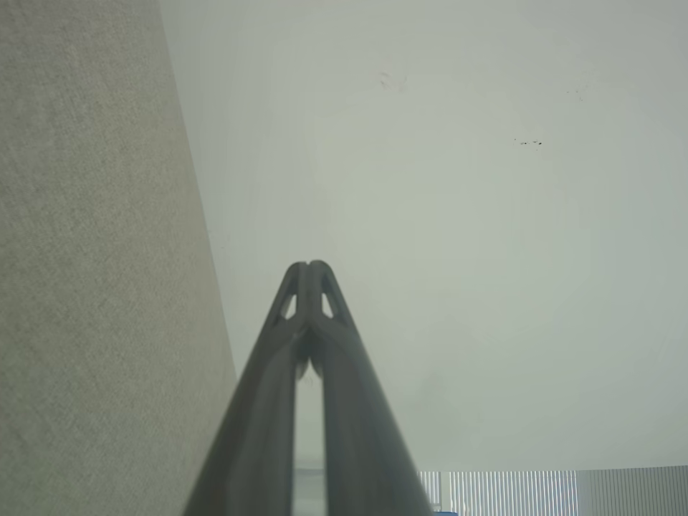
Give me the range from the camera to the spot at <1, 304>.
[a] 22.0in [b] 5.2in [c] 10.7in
b
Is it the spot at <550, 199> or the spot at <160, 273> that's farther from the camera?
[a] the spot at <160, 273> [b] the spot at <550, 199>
b
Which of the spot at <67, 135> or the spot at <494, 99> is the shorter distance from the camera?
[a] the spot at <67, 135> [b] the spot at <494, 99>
a
